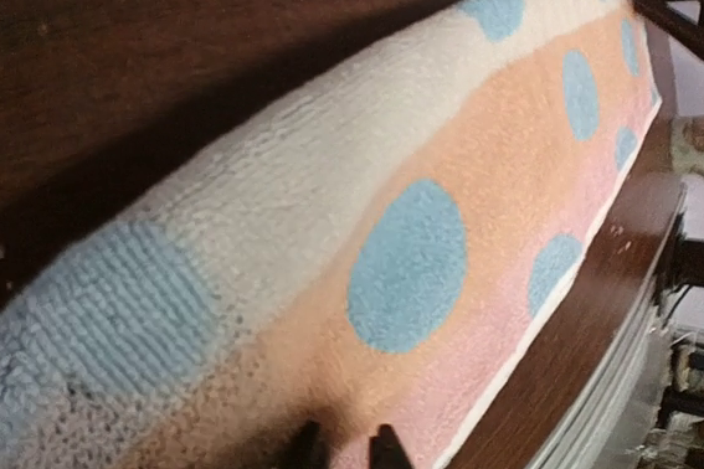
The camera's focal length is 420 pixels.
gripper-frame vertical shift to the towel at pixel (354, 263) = Up: 0.043 m.
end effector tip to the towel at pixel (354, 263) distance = 0.045 m.
